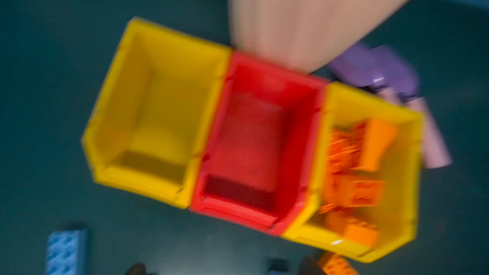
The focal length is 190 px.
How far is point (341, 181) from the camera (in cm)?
25.5
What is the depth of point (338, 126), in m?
0.286
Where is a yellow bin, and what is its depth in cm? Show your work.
Position in the image: (407, 177)
Endpoints: (343, 254), (389, 104)
Apparent size = √((389 - 343)² + (254 - 104)²) = 157 px
True size ≈ 18.1 cm
Depth = focal length × true size / apparent size = 190 × 18.1 / 157 = 21.9 cm
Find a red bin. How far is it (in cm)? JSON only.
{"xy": [299, 135], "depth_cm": 24.7}
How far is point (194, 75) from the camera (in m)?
0.273
